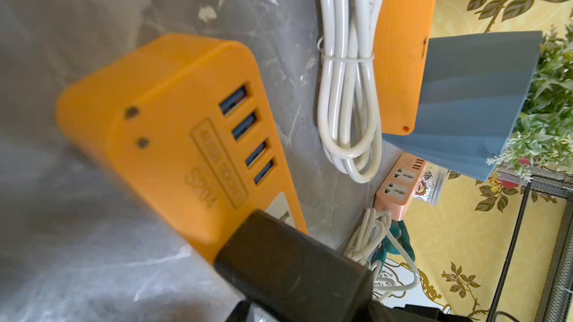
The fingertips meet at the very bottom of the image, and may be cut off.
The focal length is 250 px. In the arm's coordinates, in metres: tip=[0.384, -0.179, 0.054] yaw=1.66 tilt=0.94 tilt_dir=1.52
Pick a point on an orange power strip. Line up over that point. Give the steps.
Orange power strip: pixel (162, 132)
Spot straight below the gripper: (304, 313)
Error right in the image ≈ -0.017 m
Error up in the image ≈ 0.069 m
Image right, in the arm's axes = (cos(yaw), sin(yaw)) = (cos(1.66), sin(1.66)) = (-0.089, 0.996)
Image up, in the arm's axes = (-sin(yaw), cos(yaw)) = (-0.996, -0.089)
Move = error right × image right + error up × image up = -0.017 × (-0.089, 0.996) + 0.069 × (-0.996, -0.089) = (-0.067, -0.023) m
New position = tip + move = (0.384, -0.179) + (-0.067, -0.023) = (0.317, -0.202) m
Distance to move = √((-0.067)² + (-0.023)²) = 0.071 m
Already lined up (within 0.02 m)? 0.071 ≥ 0.02, so no
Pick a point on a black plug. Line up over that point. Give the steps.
Black plug: pixel (292, 278)
Spot straight below the gripper: (304, 313)
Error right in the image ≈ -0.003 m
Error up in the image ≈ 0.022 m
Image right, in the arm's axes = (cos(yaw), sin(yaw)) = (cos(1.66), sin(1.66)) = (-0.089, 0.996)
Image up, in the arm's axes = (-sin(yaw), cos(yaw)) = (-0.996, -0.089)
Move = error right × image right + error up × image up = -0.003 × (-0.089, 0.996) + 0.022 × (-0.996, -0.089) = (-0.022, -0.005) m
New position = tip + move = (0.384, -0.179) + (-0.022, -0.005) = (0.362, -0.184) m
Distance to move = √((-0.022)² + (-0.005)²) = 0.023 m
Already lined up (within 0.02 m)? 0.023 ≥ 0.02, so no
